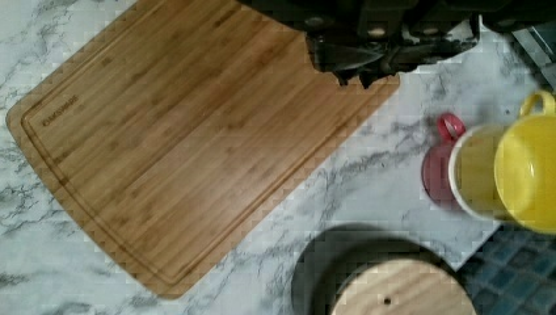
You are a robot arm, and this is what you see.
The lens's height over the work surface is five hundred eleven millimetres.
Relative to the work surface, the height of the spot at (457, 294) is one hundred fifty-four millimetres.
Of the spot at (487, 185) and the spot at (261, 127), the spot at (487, 185) is higher.
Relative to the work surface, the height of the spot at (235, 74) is eighteen millimetres.
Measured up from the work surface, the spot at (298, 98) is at seventeen millimetres.
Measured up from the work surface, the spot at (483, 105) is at zero millimetres.
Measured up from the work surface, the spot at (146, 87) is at fifteen millimetres.
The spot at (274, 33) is nineteen millimetres above the work surface.
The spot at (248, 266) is zero millimetres above the work surface.
